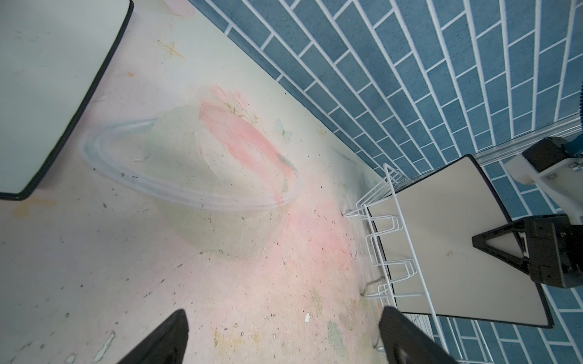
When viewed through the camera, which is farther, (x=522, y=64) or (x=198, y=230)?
(x=522, y=64)

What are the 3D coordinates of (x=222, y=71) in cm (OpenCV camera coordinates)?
(-9.5, -18.4, 31.5)

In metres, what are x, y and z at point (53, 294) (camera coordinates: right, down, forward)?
(-0.150, 0.057, 0.133)

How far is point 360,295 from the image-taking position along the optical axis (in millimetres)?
382

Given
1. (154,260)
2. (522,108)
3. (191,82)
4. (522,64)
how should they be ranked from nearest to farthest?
(154,260), (191,82), (522,64), (522,108)

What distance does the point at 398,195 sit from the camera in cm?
40.2

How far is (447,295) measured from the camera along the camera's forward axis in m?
0.328

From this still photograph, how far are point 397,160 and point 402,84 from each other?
29.2 cm

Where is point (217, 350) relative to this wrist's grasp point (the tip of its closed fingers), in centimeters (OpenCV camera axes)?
(-6.0, 8.0, 9.5)

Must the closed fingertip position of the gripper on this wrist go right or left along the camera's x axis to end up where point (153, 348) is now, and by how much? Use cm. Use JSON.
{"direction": "left", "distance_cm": 4.4}

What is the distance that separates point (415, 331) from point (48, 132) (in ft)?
0.850

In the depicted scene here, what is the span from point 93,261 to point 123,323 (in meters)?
0.048

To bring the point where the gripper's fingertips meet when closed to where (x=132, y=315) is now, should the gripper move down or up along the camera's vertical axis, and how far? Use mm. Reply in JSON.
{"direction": "down", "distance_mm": 32}

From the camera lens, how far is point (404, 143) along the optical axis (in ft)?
2.039

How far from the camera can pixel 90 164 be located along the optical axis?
16.7cm

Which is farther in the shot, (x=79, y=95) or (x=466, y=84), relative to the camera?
(x=466, y=84)

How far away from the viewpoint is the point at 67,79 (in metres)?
0.175

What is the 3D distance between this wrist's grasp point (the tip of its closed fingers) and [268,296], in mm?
163

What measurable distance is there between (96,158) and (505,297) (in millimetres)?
492

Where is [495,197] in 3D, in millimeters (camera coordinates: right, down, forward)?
(293, -3, 281)

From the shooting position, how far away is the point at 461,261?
0.315 m

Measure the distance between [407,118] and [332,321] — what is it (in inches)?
19.90

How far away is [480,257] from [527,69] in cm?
42.4

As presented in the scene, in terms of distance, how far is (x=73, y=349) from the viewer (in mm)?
131

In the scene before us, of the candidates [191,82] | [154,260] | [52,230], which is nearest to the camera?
[52,230]

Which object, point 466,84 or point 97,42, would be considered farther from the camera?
point 466,84

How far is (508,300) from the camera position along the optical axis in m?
0.271
